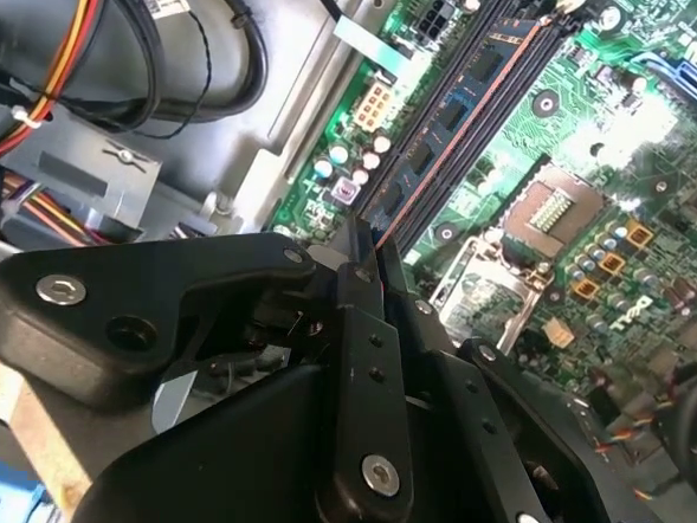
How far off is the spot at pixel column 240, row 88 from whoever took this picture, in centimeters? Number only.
22.0
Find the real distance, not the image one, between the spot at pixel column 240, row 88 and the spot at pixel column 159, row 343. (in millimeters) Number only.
179
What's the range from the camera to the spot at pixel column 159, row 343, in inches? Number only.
2.7
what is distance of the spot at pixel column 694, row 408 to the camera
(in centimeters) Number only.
22.3
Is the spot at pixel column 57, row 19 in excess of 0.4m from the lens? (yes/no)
No.
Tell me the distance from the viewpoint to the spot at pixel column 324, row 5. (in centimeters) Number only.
19.0
